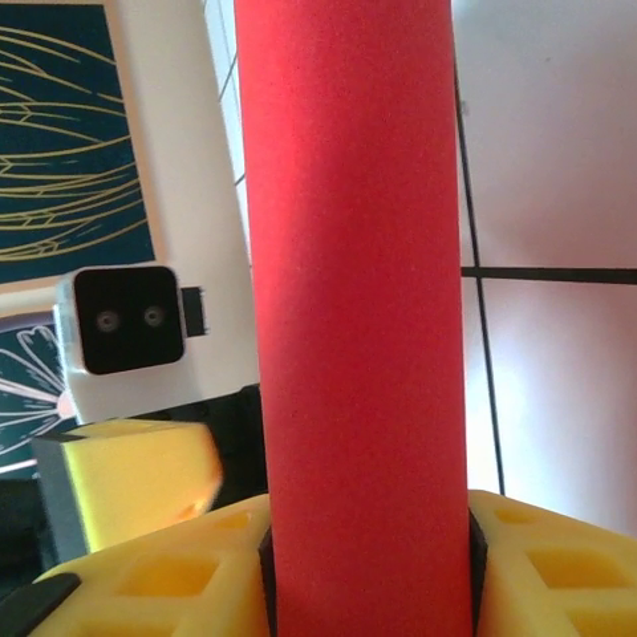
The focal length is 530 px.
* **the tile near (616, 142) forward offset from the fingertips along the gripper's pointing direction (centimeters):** 6.2
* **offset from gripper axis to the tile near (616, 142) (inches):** 2.3 to the right / 2.2 up
